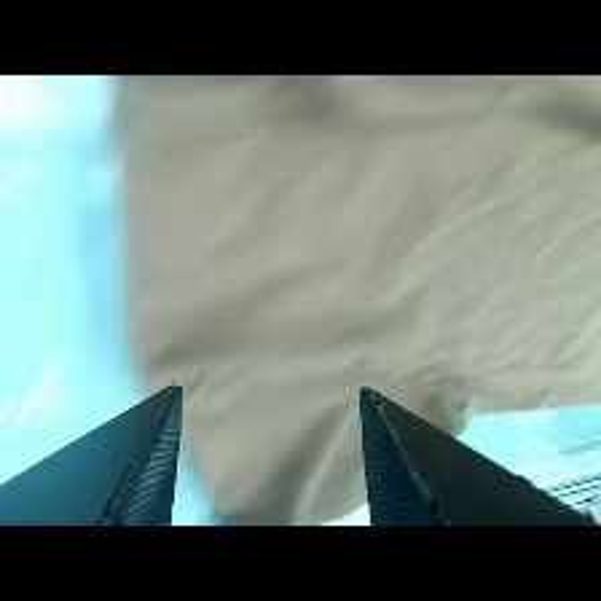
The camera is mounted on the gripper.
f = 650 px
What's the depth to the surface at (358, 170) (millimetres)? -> 285 millimetres
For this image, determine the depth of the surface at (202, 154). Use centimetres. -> 24.9 centimetres
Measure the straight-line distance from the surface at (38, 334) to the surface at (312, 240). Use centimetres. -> 12.6 centimetres
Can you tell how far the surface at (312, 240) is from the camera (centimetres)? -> 29.8 centimetres
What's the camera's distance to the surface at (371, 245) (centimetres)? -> 31.6 centimetres
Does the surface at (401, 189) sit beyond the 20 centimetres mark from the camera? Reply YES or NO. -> YES
